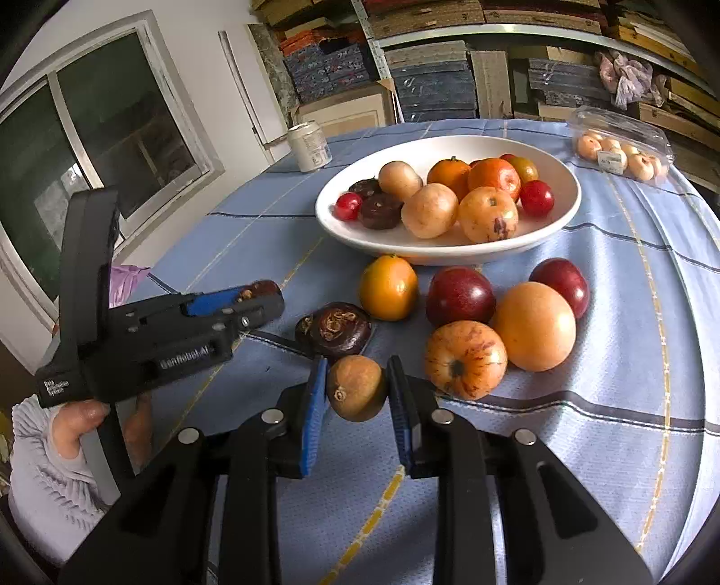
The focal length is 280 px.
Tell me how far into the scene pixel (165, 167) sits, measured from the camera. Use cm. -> Approx. 111.9 centimetres
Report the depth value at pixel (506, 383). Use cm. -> Approx. 12.7 centimetres
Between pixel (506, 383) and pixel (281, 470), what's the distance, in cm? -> Approx. 11.9 centimetres
